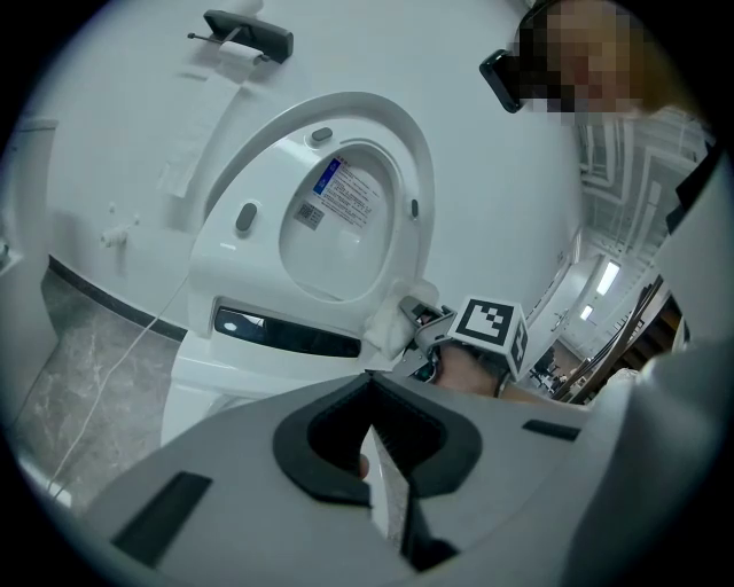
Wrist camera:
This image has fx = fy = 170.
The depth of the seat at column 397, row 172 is 31.3cm.
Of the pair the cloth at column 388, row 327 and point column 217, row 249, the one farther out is the cloth at column 388, row 327.
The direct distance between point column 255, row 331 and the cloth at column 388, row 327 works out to 22.6cm.
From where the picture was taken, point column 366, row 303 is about 33.8cm away.
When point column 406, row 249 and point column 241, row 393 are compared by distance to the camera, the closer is point column 241, row 393.
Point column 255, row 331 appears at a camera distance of 26.0cm.
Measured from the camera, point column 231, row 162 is 16.0cm away.
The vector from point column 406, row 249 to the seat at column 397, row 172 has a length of 16.3cm.
